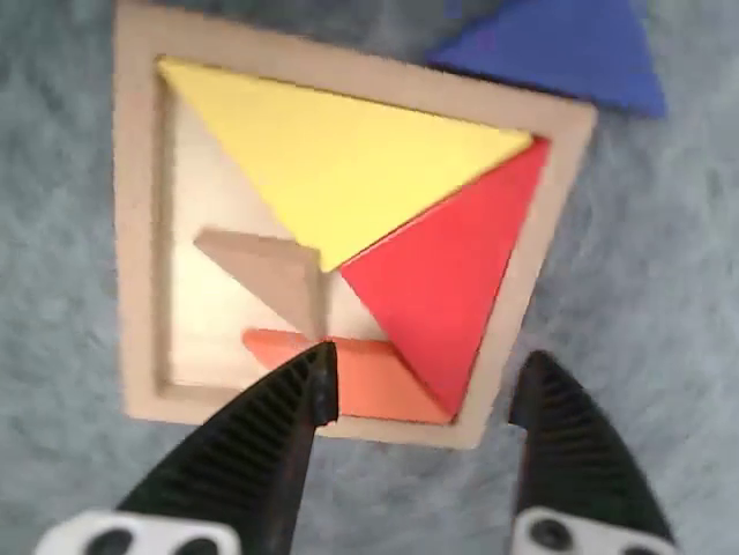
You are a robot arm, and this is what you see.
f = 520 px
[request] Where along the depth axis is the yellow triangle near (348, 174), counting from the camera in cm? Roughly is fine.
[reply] 14 cm.
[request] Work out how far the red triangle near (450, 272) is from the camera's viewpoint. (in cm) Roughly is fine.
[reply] 16 cm.
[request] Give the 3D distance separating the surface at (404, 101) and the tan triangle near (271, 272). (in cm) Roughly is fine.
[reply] 6 cm.
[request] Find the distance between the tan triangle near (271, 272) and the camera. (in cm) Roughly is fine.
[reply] 15 cm.
